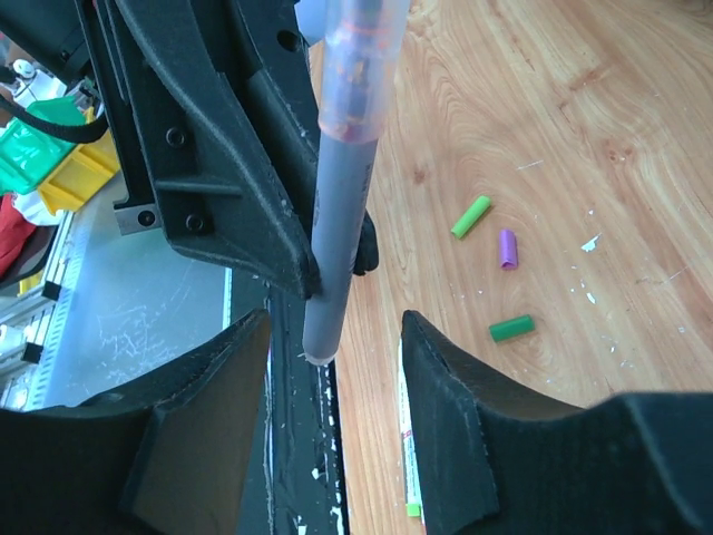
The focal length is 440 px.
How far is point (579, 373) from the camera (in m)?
0.29
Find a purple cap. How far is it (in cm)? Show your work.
Pixel: (508, 244)
Endpoints: (509, 230), (509, 270)
Apparent size = 270 − 230 = 40 px
Real size ≈ 3.3 cm
Distance = focal length × real size ÷ apparent size = 440 × 3.3 ÷ 40 = 36.3 cm
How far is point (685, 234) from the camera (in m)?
0.29
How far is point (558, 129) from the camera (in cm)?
37.7
